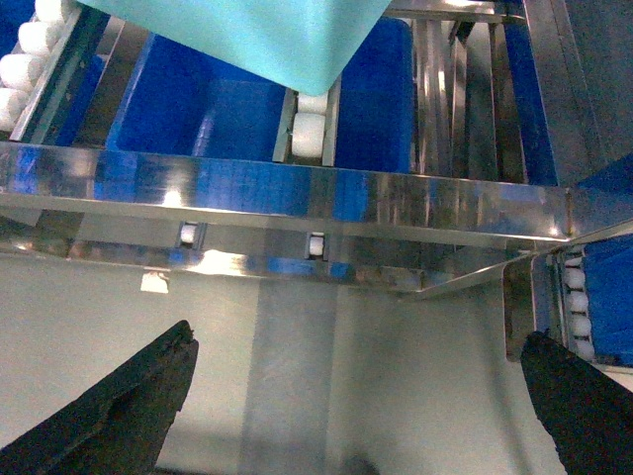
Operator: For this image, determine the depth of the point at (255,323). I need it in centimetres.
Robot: about 91.3 centimetres
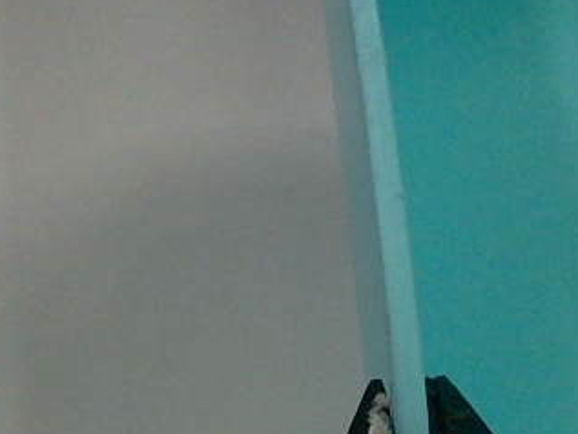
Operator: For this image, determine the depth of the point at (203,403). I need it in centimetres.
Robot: about 26.3 centimetres
